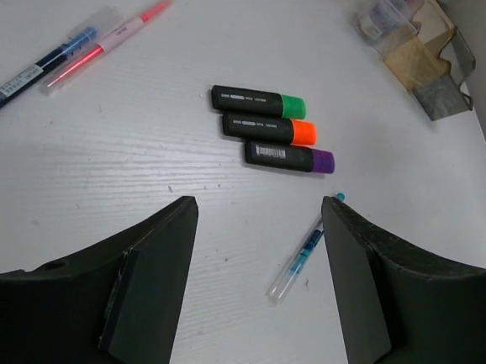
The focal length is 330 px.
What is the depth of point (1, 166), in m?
0.201
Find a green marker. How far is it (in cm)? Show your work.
Position in the image: (257, 101)
Edge pixels: (257, 115), (260, 90)
Size in the image = sqrt((260 - 257)^2 + (115 - 90)^2) = 25 px
Actual size ≈ 2.5 cm
Depth = focal length * actual size / size in the image = 330 * 2.5 / 25 = 33.0 cm
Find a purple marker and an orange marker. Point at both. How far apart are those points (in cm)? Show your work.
Purple marker: at (289, 156), depth ≈ 32.4 cm
Orange marker: at (267, 128), depth ≈ 31.9 cm
Gap in the image plane ≈ 3.4 cm
Depth gap = 32.4 - 31.9 = 0.5 cm
Total distance = sqrt(gap in the image plane^2 + depth gap^2) = sqrt(3.4^2 + 0.5^2) = 3.4 cm
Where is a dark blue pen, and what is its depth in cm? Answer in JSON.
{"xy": [42, 65], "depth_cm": 22.3}
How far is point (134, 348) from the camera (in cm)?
8.2
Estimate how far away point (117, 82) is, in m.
0.259
